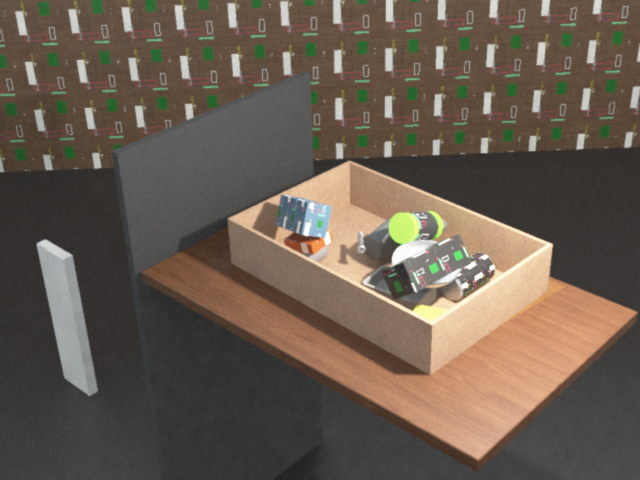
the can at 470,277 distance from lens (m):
2.1
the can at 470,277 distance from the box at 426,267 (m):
0.2
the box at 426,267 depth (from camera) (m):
1.9
